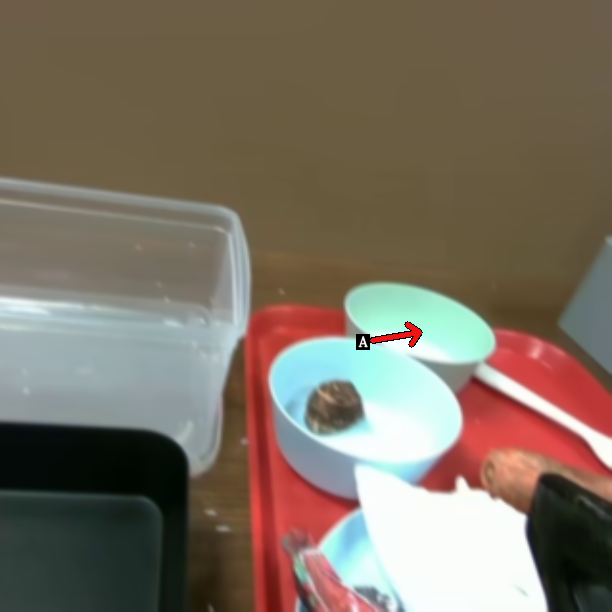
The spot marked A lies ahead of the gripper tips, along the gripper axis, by 347 mm.
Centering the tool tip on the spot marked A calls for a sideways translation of 130 mm to the right.
